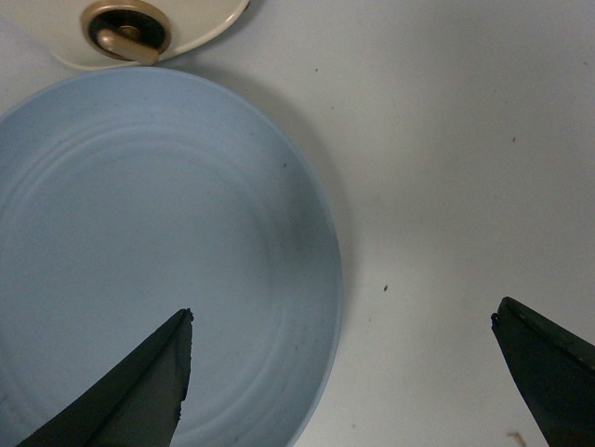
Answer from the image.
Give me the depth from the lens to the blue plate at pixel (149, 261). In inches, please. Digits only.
8.0

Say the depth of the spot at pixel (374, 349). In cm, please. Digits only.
18.5

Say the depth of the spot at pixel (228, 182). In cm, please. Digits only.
19.9

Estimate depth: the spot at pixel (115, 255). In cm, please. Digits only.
20.7

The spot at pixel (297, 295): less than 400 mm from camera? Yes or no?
yes

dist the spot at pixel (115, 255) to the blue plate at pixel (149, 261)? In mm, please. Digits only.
21

